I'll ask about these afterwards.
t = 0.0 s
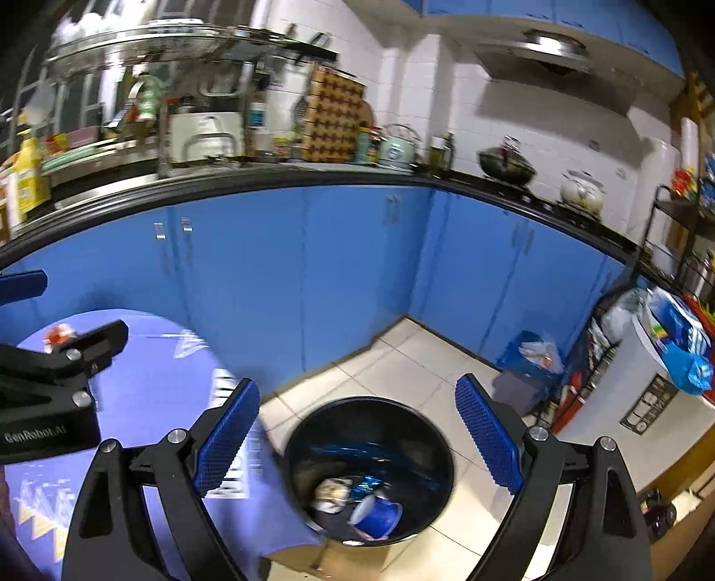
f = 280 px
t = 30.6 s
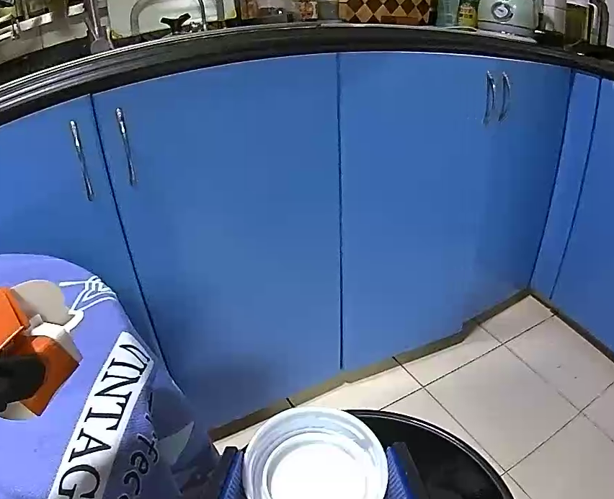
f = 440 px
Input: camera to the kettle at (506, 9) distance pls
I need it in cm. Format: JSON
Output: {"value_cm": 108.1}
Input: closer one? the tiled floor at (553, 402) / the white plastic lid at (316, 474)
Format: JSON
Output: {"value": "white plastic lid"}
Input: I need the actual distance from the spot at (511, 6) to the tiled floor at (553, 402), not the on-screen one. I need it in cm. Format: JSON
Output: {"value_cm": 111.6}
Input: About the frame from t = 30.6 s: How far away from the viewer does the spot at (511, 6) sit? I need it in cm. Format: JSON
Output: {"value_cm": 107.5}
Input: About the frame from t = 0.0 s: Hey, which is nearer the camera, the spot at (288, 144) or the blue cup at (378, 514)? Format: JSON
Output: {"value": "blue cup at (378, 514)"}
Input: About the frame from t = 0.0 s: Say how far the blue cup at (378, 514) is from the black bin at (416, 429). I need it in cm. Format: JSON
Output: {"value_cm": 19.0}
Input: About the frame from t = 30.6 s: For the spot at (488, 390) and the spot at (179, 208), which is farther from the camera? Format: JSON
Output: {"value": "spot at (488, 390)"}
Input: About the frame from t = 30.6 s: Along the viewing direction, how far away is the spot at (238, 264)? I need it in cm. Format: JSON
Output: {"value_cm": 73.6}
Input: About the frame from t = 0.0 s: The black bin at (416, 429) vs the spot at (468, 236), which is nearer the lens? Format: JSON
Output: {"value": "black bin at (416, 429)"}
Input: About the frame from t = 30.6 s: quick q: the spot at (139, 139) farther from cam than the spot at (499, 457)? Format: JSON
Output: {"value": false}
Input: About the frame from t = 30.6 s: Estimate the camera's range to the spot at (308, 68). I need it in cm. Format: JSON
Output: {"value_cm": 64.3}
